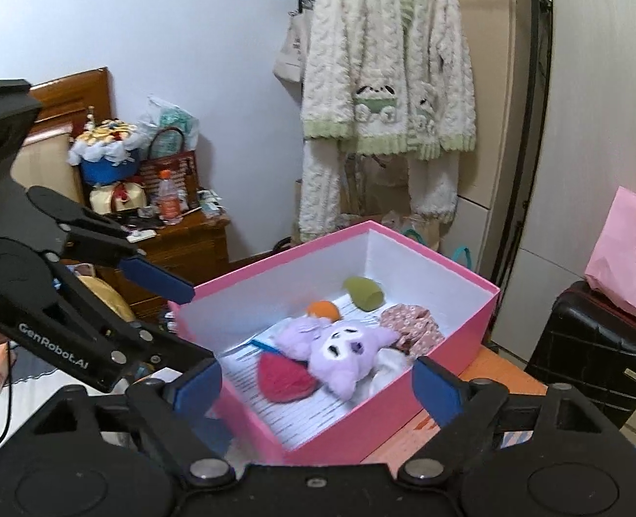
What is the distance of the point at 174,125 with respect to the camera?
3.737 ft

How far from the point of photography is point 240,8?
113.8 cm

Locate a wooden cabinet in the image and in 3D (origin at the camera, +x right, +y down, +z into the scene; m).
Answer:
(170,247), at (-0.459, -0.039, 1.071)

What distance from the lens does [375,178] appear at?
1.47m

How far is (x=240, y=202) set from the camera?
154.6cm

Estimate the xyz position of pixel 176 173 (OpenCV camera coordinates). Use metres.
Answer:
(-0.500, -0.307, 1.206)

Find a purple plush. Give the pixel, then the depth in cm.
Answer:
[341, 349], 33.2 cm

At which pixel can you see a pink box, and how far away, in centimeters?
(397,411), 29.6 centimeters

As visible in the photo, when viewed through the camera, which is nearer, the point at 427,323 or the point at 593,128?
the point at 427,323

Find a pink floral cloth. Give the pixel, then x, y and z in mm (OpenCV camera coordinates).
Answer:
[411,330], at (96, 72, 357)

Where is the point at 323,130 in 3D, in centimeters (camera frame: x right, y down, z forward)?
(1.3, -32.1, 87.2)

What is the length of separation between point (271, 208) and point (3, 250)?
5.014 ft

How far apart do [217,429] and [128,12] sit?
1351mm

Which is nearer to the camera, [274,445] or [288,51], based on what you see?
[274,445]

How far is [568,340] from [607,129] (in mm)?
549

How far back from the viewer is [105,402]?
0.260ft

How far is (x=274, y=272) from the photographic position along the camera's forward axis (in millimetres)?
412

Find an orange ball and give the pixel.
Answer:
(322, 310)

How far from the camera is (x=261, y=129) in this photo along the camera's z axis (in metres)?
1.45

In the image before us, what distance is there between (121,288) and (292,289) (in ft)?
2.77

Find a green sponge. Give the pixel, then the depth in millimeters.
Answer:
(363, 292), 486 millimeters

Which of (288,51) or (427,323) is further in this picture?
(288,51)

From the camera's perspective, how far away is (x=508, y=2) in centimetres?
80.3
